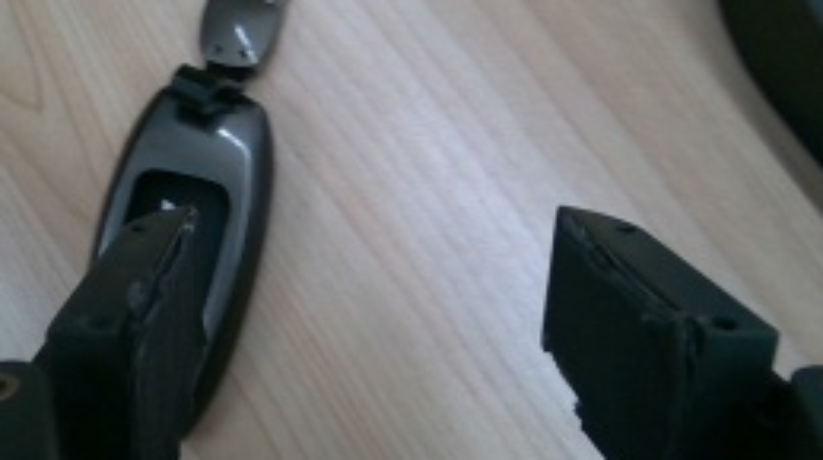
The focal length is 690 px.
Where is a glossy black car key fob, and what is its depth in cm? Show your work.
Position in the image: (198, 147)
Edges: (128, 146), (269, 184)
Size in the image = √((269 − 128)² + (184 − 146)²) = 146 px
Actual size ≈ 3.6 cm
Distance from the camera = focal length × actual size / size in the image = 690 × 3.6 / 146 = 17.0 cm
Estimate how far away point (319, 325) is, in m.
0.179
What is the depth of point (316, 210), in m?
0.184
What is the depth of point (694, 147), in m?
0.182
